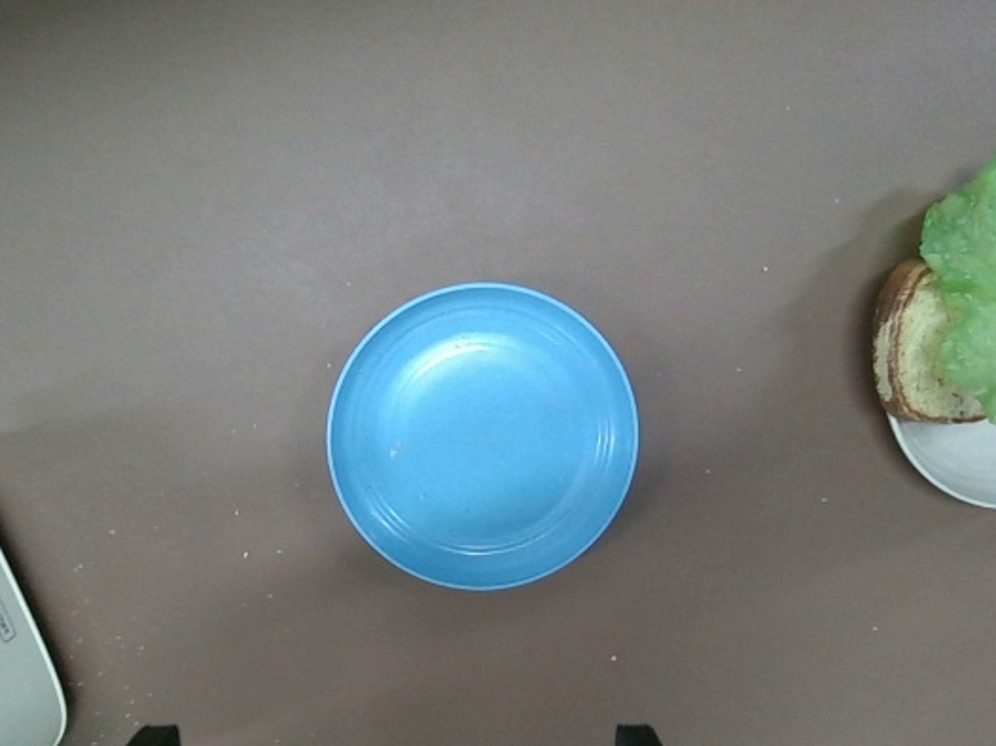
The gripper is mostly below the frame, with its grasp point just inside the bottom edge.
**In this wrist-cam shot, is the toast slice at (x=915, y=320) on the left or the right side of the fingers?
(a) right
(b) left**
a

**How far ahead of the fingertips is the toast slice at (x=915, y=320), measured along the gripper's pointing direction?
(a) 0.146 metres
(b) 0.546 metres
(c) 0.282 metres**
c

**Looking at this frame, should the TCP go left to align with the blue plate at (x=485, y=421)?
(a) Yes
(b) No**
b

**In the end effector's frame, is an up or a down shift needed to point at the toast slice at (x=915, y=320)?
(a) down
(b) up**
b

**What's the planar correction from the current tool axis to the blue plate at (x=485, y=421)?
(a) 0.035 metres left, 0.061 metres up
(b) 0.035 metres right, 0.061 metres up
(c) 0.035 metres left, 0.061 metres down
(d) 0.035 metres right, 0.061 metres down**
b

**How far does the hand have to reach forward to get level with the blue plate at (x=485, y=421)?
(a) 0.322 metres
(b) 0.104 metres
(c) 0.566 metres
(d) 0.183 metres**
a

